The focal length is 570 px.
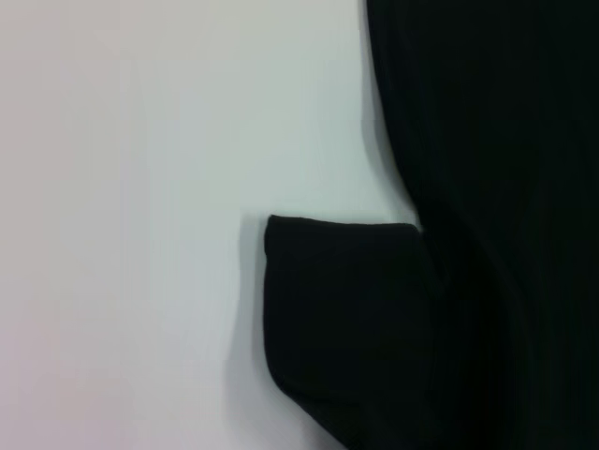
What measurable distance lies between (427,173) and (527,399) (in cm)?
11.1

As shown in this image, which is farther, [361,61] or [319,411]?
[361,61]

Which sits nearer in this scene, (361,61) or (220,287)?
(220,287)

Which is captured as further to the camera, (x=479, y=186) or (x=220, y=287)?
(x=479, y=186)

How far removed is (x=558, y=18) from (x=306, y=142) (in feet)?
0.679

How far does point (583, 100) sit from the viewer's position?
0.339 metres

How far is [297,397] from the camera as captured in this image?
0.228 meters

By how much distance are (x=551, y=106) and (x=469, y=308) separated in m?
0.141

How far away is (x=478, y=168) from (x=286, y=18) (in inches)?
4.81

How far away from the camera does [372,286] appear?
0.251 m

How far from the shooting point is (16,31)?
235mm

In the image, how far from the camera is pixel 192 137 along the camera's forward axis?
0.809 feet

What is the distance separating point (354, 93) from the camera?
0.948 feet

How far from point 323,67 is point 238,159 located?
7.4 centimetres

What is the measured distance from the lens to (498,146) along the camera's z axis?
302mm

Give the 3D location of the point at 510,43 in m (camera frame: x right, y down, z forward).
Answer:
(0.126, -0.107, 0.333)

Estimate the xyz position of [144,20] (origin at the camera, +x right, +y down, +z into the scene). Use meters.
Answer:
(-0.067, -0.094, 0.259)

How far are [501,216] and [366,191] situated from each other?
0.230 feet

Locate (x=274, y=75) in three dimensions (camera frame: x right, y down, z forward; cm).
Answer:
(-0.9, -7.3, 27.4)

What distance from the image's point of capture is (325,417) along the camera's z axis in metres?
0.230

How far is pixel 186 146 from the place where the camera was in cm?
24.4
